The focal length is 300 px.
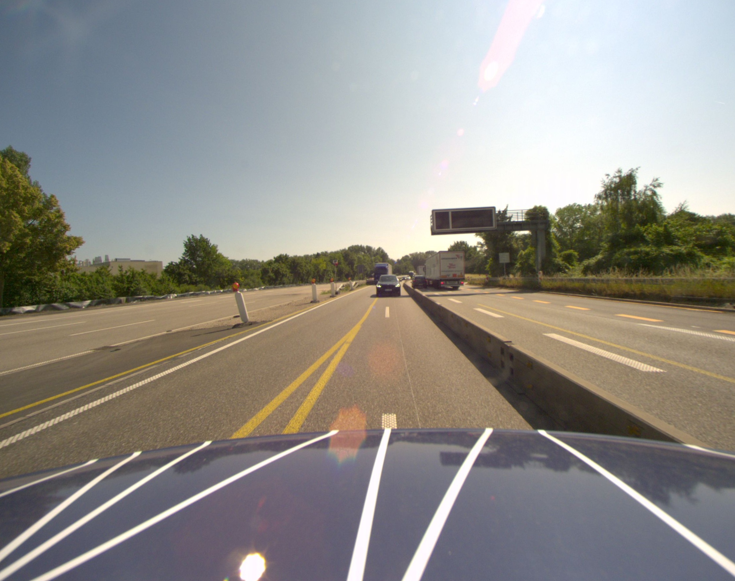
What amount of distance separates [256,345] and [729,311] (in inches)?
589

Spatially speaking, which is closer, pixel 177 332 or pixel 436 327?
pixel 436 327

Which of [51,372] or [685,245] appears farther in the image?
[685,245]

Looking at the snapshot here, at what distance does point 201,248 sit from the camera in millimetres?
72033

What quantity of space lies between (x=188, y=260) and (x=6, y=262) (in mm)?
50030

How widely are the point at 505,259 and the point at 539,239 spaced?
4469 millimetres

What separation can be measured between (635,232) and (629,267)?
158 inches

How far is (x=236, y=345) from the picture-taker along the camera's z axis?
7966 millimetres

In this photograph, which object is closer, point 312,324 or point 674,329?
point 674,329

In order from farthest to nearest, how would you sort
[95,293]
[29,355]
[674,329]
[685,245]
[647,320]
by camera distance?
[95,293], [685,245], [29,355], [647,320], [674,329]

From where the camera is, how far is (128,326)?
1510cm

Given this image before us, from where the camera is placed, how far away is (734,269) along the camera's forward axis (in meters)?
11.6

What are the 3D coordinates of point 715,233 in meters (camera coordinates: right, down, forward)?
(23.42, -3.83, 18.31)

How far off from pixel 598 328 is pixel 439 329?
4.38m

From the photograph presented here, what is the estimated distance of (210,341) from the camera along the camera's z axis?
9.10 meters

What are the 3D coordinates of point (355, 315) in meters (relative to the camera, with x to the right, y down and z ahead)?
(-0.46, 1.05, 13.24)

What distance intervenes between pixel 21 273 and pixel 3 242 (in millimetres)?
4948

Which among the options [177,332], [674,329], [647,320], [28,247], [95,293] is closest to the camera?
[674,329]

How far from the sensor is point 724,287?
998 centimetres

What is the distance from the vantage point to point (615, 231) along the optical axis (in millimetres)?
24172

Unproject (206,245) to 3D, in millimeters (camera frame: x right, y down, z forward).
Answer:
(-37948, -10699, 74067)

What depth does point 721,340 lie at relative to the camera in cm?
624

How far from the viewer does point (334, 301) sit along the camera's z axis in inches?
815
